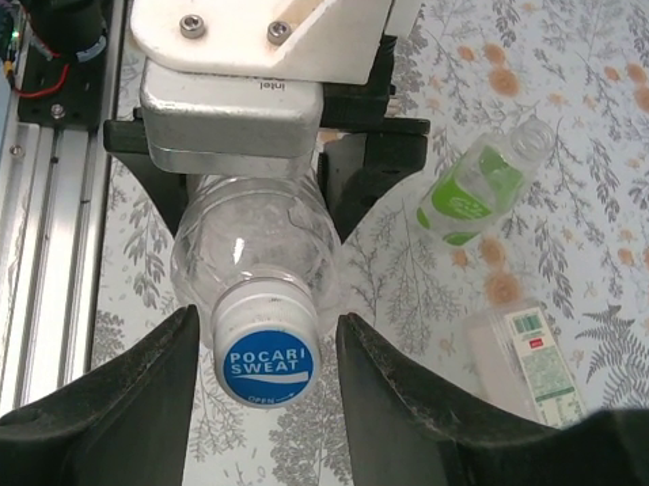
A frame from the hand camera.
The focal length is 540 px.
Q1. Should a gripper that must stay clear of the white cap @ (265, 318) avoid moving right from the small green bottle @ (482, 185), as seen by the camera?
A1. no

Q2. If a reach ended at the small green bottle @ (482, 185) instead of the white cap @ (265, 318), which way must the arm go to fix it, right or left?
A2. left

